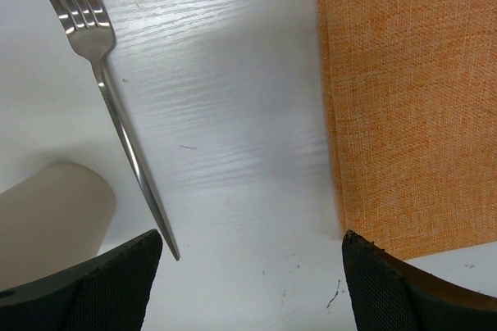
how far away is the orange woven cloth located at (423, 75) from the camera in this shot
Report lengths in centimeters. Answer: Estimated at 18.7 centimeters.
How far must I push the gripper forward so the fingertips line up with the silver metal fork located at (84, 18) (centimeters)? Answer: 11.1 centimeters forward.
Am I to the right of the orange woven cloth located at (423, 75), meaning I should slide left? Answer: no
Is the silver metal fork located at (84, 18) to the gripper's left or to its right? Answer: Left, I think.
